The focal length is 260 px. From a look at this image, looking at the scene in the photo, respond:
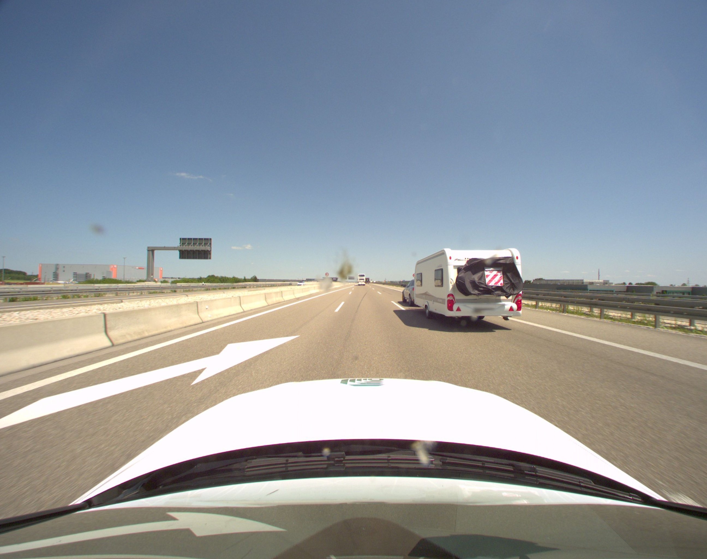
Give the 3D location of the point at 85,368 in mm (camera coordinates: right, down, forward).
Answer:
(-4826, 1573, 4676)

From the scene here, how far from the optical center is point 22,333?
4.78 meters

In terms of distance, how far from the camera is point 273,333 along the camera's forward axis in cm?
762

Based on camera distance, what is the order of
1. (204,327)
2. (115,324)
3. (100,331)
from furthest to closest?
(204,327)
(115,324)
(100,331)

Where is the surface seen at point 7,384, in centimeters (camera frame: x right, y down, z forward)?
(-515, 155, 389)

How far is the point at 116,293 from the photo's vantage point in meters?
29.8

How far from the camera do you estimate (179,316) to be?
8925 millimetres

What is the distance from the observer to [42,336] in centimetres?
508

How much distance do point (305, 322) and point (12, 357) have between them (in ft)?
21.6

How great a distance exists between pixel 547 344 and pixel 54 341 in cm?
1053

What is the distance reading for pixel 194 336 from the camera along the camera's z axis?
292 inches

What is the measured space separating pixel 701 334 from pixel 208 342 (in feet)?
45.4

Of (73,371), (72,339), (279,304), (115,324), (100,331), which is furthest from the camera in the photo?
(279,304)

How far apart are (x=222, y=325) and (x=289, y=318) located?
2.58 meters

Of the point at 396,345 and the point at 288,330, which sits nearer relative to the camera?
the point at 396,345

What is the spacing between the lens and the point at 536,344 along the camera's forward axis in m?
6.25

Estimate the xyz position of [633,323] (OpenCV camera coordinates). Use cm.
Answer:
(988, 163, 949)

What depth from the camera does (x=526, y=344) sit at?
245 inches

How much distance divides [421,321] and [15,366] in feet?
31.9

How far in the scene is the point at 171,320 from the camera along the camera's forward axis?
8459mm

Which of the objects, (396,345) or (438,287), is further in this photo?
(438,287)

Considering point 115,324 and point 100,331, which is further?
point 115,324

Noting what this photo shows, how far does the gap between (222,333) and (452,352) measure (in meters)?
6.42
